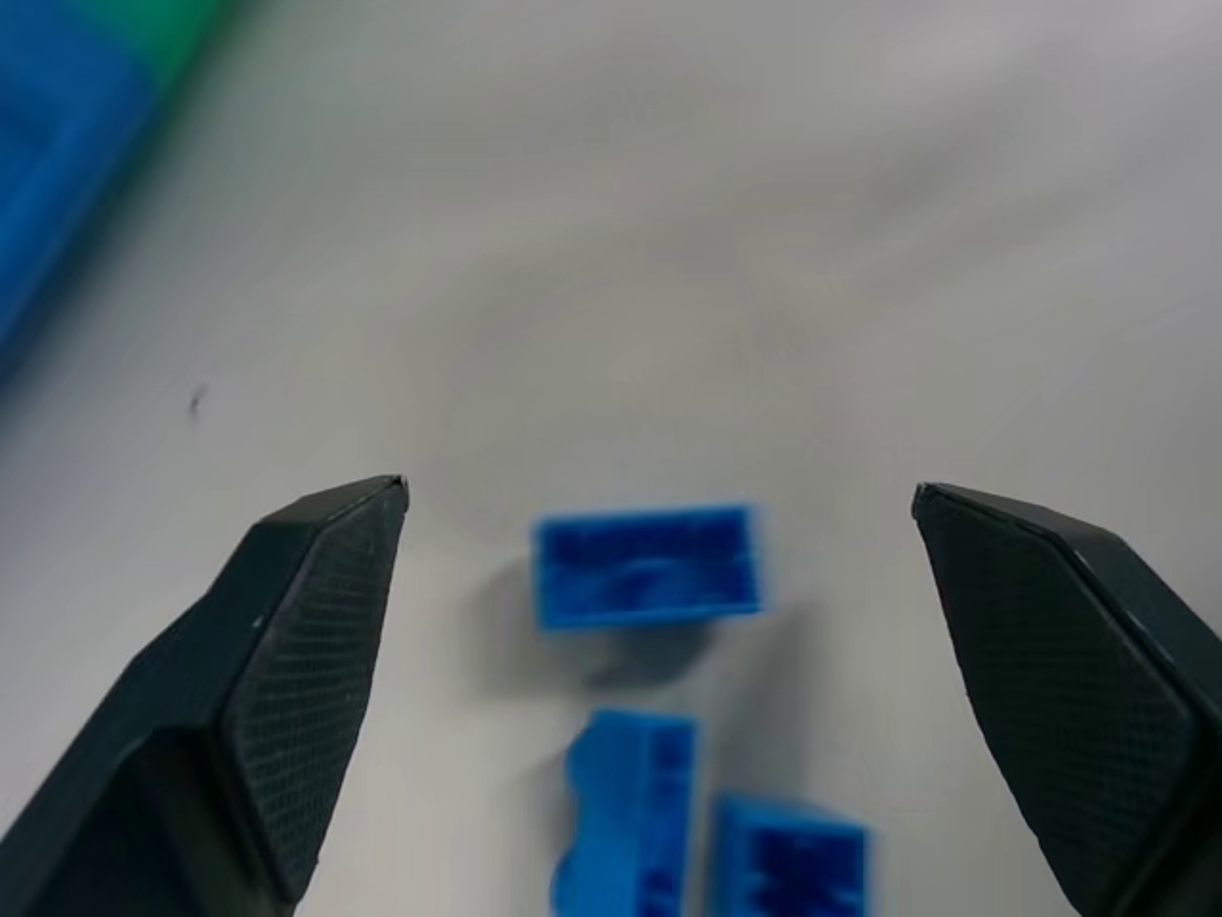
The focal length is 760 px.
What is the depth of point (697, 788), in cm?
10.8
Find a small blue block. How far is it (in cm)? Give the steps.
Pixel: (787, 858)
Edge pixels: (715, 855), (865, 855)
Span in the image = 865 - 715 = 150 px
Physical span ≈ 2.0 cm
Depth = focal length * physical span / span in the image = 760 * 2.0 / 150 = 10.1 cm
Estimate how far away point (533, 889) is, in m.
0.105
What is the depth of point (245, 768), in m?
0.059
